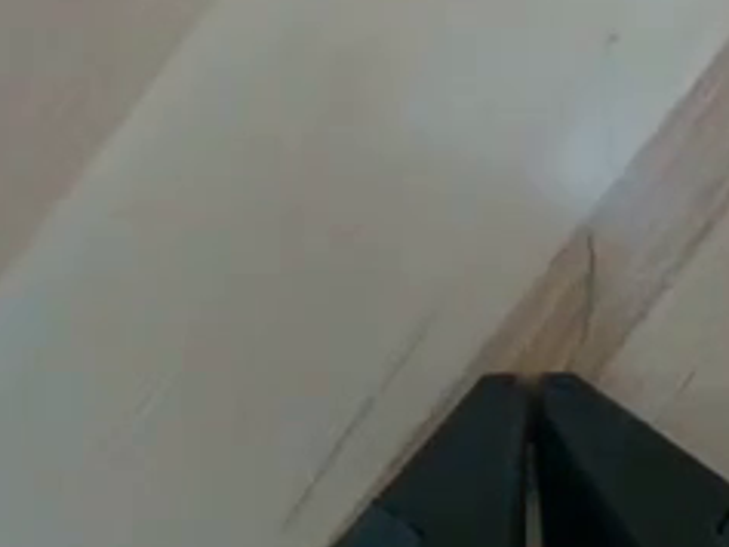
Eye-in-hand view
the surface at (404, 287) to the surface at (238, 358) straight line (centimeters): 2.0
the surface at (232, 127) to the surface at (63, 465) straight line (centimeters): 4.3
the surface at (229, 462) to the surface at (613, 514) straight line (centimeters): 5.4
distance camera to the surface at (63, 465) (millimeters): 116
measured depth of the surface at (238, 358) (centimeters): 11.2
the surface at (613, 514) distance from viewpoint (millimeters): 73
